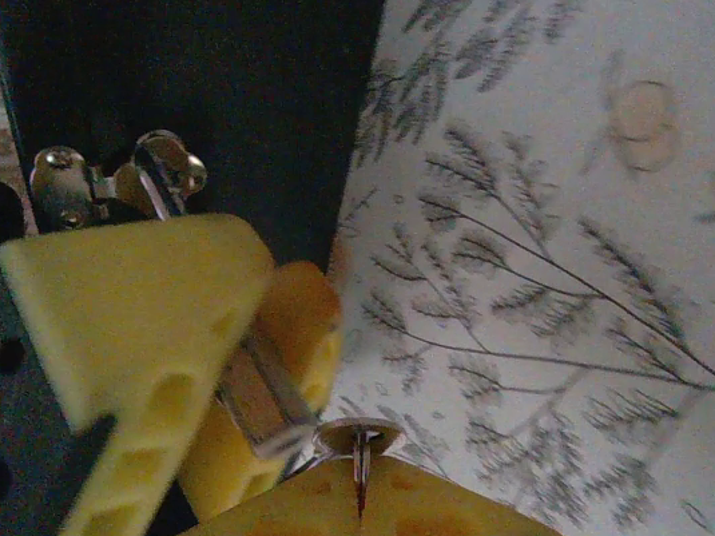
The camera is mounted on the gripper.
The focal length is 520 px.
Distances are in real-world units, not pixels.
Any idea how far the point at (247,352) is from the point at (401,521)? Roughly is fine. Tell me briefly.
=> I get 4 centimetres.
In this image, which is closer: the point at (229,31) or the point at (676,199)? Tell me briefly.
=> It looks like the point at (676,199) is nearer.
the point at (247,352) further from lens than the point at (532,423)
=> no
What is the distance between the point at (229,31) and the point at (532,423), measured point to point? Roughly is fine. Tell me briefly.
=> They're about 11 centimetres apart.
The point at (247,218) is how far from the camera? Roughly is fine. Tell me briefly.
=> The camera is 15 centimetres from the point at (247,218).
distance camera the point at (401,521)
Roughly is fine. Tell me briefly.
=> Maybe 7 centimetres.
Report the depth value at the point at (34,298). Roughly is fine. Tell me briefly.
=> 7 centimetres.
